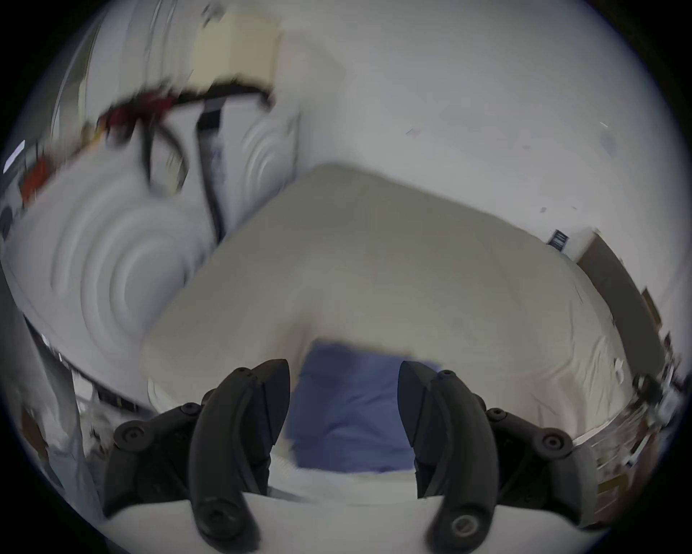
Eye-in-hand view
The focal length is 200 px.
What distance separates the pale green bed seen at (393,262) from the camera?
Approximately 56.4 cm
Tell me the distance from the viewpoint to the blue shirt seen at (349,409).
Approximately 27.9 cm
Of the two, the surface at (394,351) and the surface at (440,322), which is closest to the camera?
The surface at (394,351)
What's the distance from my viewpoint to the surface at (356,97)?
Approximately 78.3 cm
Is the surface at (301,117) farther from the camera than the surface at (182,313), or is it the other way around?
The surface at (301,117)
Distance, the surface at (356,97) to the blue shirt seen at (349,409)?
Approximately 124.4 cm
